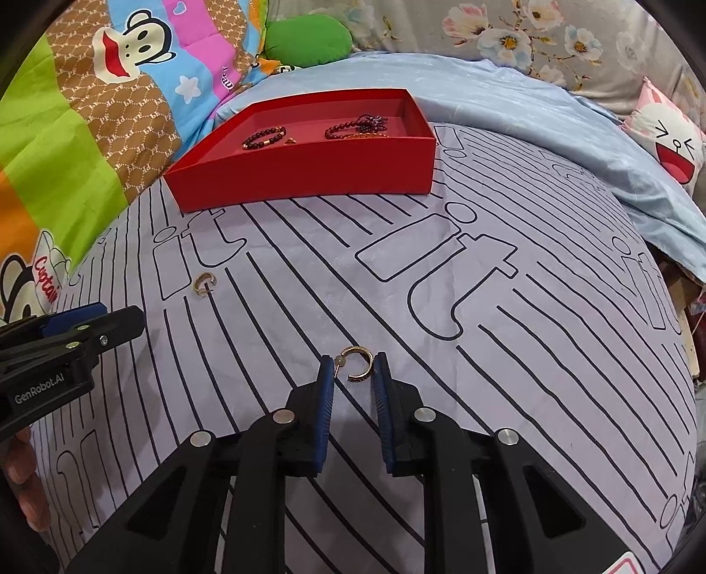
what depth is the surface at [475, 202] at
It's about 20.0 cm away.
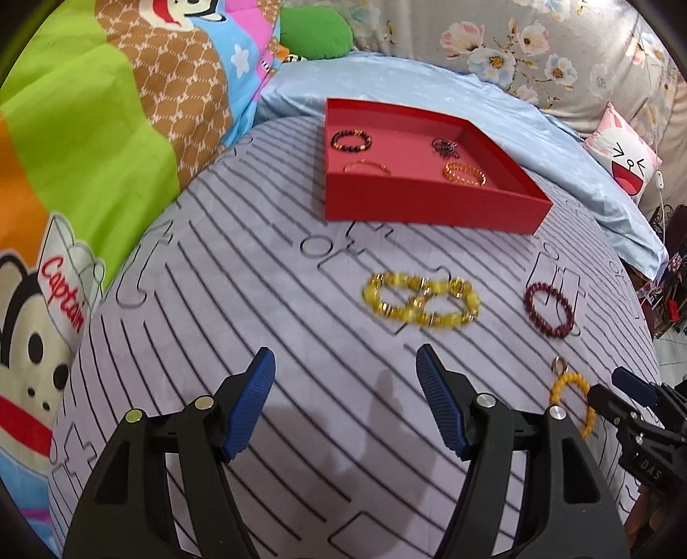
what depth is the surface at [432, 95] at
It's about 48.1 cm away.
